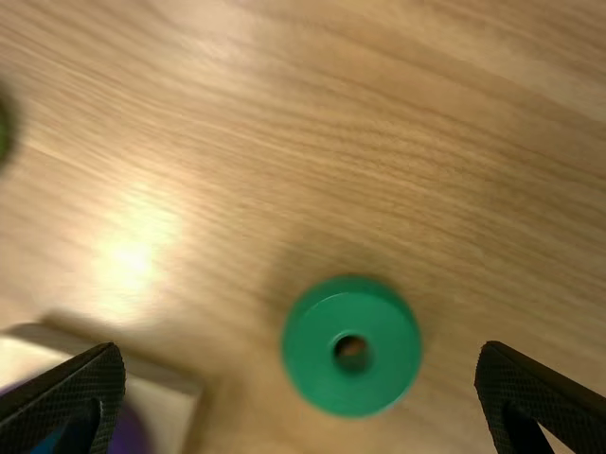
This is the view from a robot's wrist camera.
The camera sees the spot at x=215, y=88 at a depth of 15.8 cm.
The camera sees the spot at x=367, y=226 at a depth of 16.0 cm.
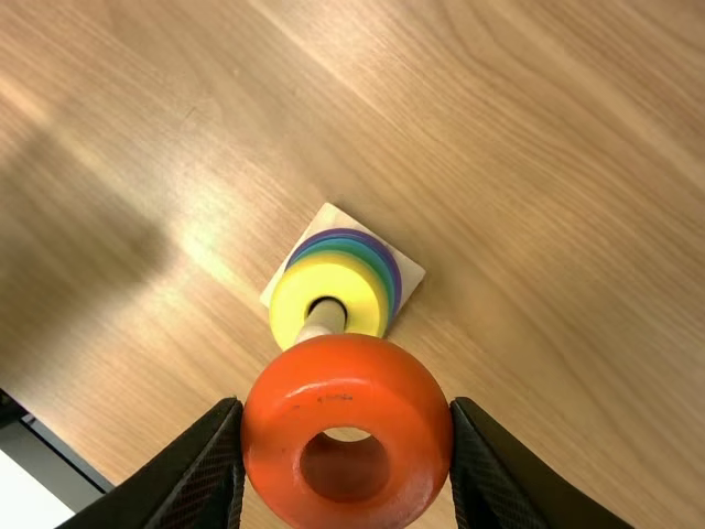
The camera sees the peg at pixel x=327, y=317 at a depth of 16.4 cm.
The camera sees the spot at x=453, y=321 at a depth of 31.2 cm.
